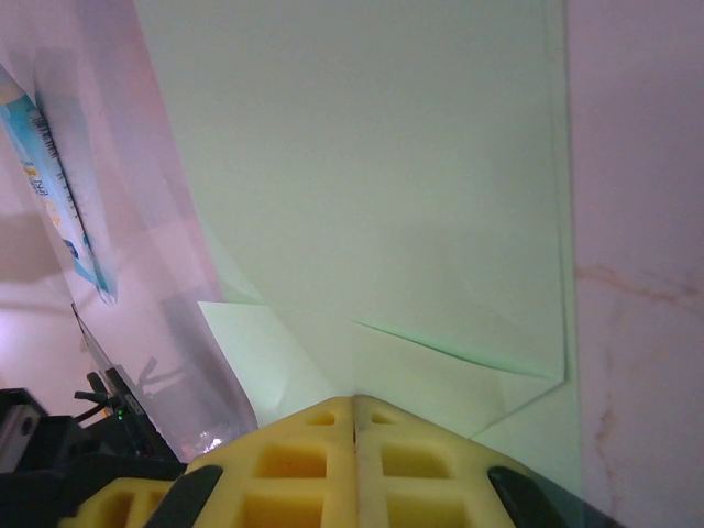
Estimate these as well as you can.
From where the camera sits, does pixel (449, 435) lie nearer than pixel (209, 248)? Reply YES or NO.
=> YES.
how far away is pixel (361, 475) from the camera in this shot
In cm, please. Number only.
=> 6.2
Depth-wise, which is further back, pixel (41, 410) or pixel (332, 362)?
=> pixel (41, 410)
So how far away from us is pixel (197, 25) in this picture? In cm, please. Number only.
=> 9.3
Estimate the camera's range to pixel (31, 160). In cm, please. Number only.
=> 27.2
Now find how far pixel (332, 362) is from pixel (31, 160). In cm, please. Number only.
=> 27.9
